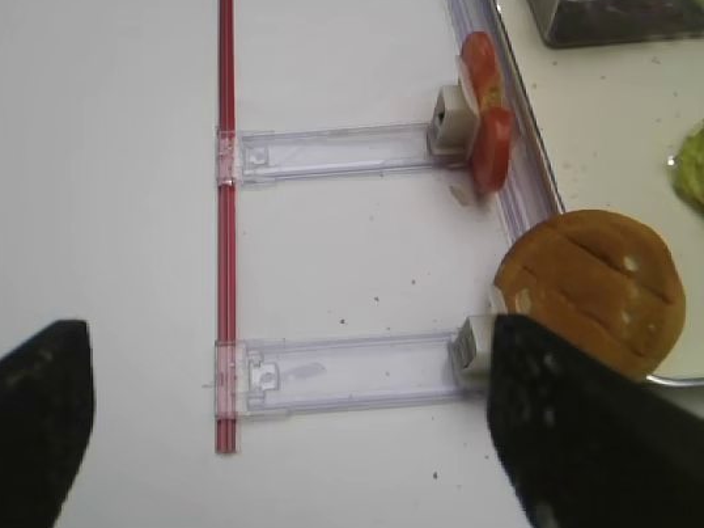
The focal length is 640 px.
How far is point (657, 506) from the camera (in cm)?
7.0
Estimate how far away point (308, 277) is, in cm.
35.8
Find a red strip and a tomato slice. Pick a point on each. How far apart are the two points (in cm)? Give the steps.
Red strip: pixel (225, 426), depth ≈ 31.9 cm
Tomato slice: pixel (490, 152), depth ≈ 33.9 cm
Offset across the image ≈ 19.5 cm
Depth offset = 33.9 − 31.9 = 2.0 cm
Straight-line distance = √(offset across the image² + depth offset²) = √(19.5² + 2.0²) = 19.6 cm
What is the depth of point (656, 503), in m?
0.070
